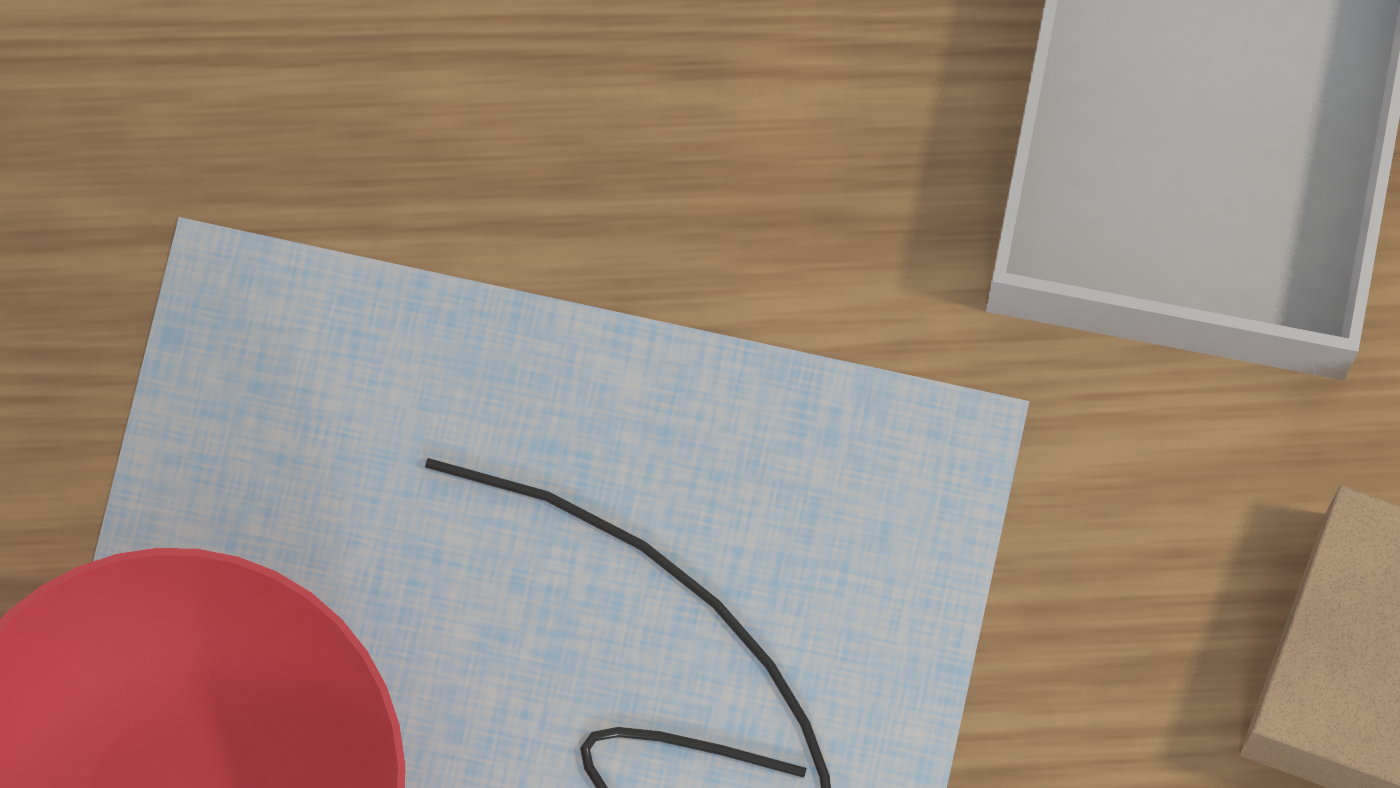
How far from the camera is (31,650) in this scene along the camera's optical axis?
2.407 m

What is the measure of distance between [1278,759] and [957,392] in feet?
0.664

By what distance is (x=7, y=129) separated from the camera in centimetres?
250.0

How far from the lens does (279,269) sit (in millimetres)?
2487

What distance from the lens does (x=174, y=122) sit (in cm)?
250.2

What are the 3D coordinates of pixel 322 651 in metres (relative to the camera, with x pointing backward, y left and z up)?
(-2.408, 0.151, -0.103)

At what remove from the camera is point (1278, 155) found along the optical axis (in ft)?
8.200

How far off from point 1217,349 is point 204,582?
42.6cm

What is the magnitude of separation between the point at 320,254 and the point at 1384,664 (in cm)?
46.9

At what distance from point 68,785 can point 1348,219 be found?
0.576 metres

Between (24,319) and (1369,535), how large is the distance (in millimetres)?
558

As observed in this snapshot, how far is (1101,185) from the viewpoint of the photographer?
2.496m

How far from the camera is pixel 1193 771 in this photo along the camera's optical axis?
2.443 metres

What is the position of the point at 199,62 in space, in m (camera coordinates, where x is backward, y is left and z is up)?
(-2.508, 0.209, 0.138)

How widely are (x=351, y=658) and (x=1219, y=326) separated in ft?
1.233

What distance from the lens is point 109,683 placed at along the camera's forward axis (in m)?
2.434

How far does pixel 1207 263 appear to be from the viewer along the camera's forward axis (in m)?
2.488

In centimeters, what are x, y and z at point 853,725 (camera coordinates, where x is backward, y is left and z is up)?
(-244.5, -6.2, -13.5)
